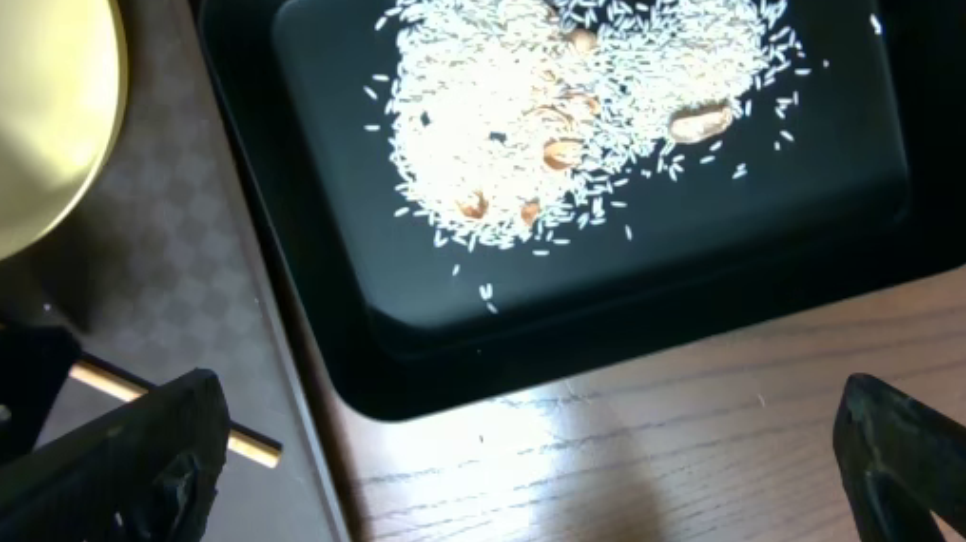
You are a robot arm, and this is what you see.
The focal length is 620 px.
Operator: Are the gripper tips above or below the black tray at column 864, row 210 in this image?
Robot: below
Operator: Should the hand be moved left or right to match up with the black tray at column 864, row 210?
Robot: right
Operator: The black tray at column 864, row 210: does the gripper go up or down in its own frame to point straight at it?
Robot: down
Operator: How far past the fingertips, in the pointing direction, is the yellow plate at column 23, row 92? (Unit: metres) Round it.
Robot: 0.18
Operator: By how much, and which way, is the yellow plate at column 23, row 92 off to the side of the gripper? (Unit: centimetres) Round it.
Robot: left: 21
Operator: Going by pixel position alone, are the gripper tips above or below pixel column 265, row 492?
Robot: above
